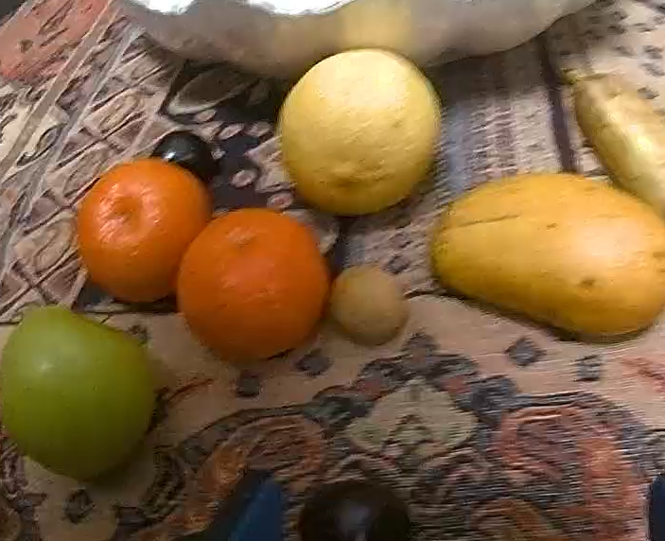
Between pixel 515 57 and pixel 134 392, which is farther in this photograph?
pixel 515 57

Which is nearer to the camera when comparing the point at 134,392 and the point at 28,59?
the point at 134,392

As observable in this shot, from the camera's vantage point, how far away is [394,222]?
20.5cm

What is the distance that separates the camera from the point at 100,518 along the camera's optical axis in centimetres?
15.5

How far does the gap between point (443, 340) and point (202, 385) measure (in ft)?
0.250

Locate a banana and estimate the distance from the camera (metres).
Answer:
(637, 150), 0.182 metres

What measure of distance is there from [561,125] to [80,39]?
30.4 cm

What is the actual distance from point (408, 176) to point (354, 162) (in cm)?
1.9

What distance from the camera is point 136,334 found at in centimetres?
19.4

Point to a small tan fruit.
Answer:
[369,304]

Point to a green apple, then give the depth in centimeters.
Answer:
(76,392), 14.1 centimeters

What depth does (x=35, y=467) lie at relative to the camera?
167mm

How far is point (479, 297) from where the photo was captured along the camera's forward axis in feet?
0.562

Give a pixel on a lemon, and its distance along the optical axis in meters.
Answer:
[359, 131], 0.174 meters

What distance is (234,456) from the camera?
16.2 centimetres

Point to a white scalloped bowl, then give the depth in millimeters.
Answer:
(362,18), 190 millimeters

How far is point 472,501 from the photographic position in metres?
0.143

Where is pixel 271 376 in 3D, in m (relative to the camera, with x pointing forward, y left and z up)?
(0.177, 0.019, -0.032)

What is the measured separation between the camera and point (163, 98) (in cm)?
27.8

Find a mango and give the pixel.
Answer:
(556, 266)

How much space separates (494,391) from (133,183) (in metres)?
0.132

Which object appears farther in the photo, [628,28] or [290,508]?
[628,28]

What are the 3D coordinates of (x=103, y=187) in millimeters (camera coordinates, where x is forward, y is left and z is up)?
(187, 79, 28)
